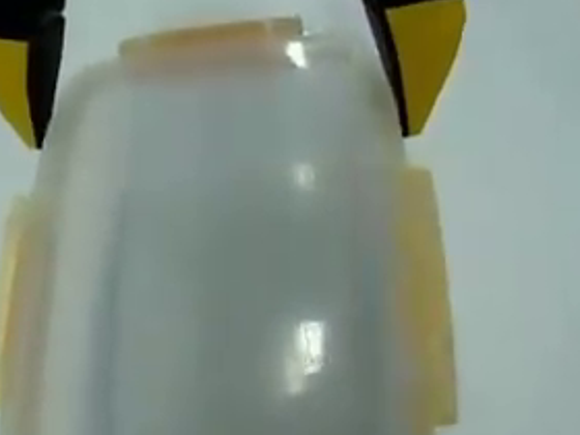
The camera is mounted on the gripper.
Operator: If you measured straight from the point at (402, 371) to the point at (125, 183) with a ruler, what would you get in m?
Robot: 0.118 m
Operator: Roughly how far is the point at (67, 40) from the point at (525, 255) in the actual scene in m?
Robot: 0.290 m
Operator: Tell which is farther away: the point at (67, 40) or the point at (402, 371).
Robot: The point at (67, 40)
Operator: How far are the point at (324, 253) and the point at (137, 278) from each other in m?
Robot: 0.064 m
